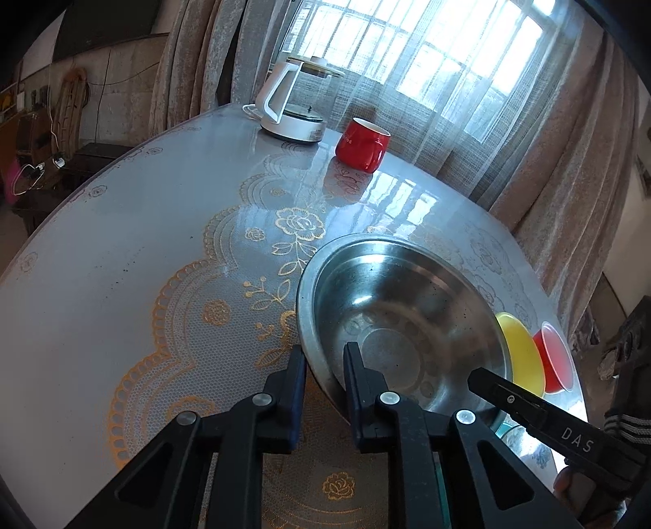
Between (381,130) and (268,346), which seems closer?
(268,346)

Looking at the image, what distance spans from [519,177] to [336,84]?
789 mm

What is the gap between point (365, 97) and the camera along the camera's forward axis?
72.8 centimetres

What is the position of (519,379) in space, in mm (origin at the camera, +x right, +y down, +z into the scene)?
(240, 117, 220)

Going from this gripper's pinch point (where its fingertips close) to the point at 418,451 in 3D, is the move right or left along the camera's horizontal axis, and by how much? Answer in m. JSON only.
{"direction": "right", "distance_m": 0.026}

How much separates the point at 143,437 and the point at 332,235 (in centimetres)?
25.4

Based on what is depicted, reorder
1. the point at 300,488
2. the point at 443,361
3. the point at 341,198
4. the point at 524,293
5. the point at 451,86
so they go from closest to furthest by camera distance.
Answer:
the point at 300,488 < the point at 443,361 < the point at 341,198 < the point at 524,293 < the point at 451,86

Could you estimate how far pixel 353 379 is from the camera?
0.095 metres

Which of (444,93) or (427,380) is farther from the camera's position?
(444,93)

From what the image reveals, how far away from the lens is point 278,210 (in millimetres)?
267

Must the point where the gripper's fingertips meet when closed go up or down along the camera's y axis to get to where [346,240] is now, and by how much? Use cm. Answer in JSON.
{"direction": "up", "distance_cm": 6.6}

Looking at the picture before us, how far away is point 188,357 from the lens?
14.0cm

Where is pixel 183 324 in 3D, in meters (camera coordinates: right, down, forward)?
(-0.097, 0.028, 0.152)

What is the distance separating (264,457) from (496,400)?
0.493 ft

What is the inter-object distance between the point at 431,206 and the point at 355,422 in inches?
19.09

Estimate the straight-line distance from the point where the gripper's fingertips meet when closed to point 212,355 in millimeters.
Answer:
76

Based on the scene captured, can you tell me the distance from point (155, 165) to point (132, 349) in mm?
256

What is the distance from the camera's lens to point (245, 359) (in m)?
0.155

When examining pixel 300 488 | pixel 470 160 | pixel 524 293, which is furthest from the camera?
pixel 470 160

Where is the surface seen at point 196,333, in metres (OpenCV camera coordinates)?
(-0.087, 0.033, 0.153)

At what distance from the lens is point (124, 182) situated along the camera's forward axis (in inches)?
8.32

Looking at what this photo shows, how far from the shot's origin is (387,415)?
73 mm

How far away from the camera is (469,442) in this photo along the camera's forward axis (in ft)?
0.180

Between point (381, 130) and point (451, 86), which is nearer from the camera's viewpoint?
point (381, 130)

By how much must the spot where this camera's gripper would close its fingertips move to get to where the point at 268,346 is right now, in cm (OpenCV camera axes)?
(-3.8, 0.9, 3.6)

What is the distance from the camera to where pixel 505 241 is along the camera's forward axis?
574 millimetres

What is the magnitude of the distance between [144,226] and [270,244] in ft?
0.422
